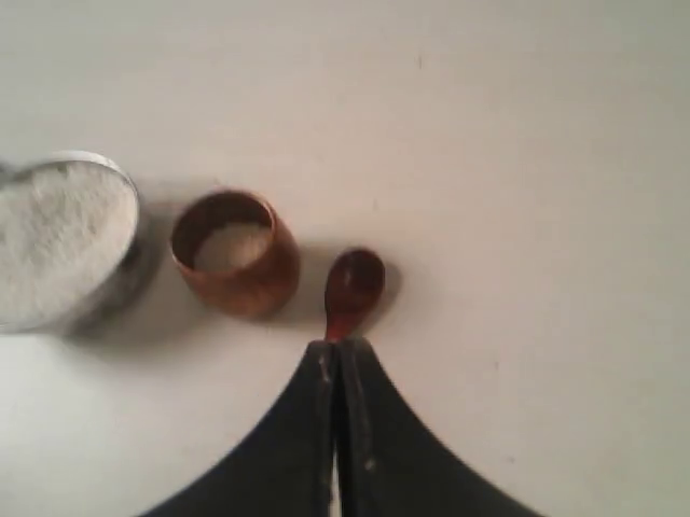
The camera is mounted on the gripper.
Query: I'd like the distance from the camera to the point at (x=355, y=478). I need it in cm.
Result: 7 cm
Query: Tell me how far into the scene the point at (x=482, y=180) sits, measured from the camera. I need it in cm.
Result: 41 cm
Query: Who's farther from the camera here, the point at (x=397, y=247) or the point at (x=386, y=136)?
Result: The point at (x=386, y=136)
